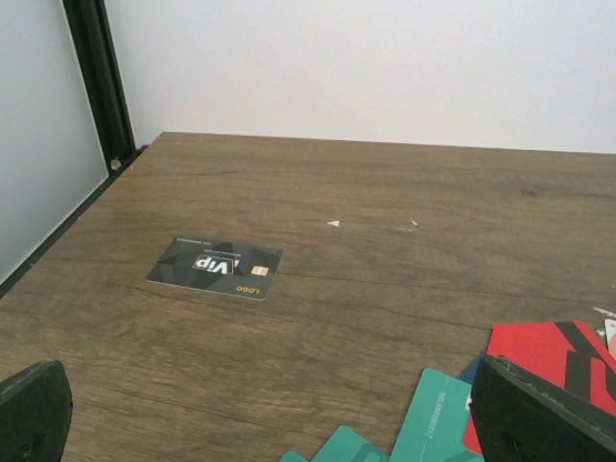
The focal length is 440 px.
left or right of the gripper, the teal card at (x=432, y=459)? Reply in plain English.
Relative to the end effector, the teal card at (x=432, y=459) falls on the right.
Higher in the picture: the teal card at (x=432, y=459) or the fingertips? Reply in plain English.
The fingertips are higher in the picture.
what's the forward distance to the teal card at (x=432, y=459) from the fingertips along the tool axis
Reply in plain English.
Moving straight along its axis, the tool tip reaches the level of the teal card at (x=432, y=459) after 5.9 cm.
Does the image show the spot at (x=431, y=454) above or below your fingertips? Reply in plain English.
The spot at (x=431, y=454) appears below the fingertips in the image.
